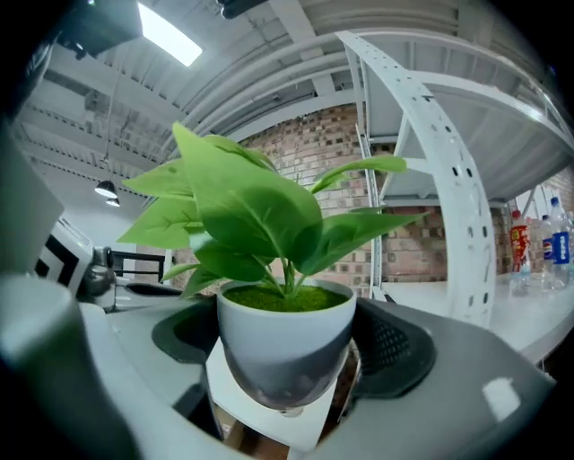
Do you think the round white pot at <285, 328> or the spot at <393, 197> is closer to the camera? round white pot at <285, 328>
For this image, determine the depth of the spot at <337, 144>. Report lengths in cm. 81.5
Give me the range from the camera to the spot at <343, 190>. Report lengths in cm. 75.0
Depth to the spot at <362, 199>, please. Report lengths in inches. 27.2
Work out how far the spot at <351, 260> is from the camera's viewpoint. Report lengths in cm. 66.3
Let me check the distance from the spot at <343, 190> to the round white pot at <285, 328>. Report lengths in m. 0.818
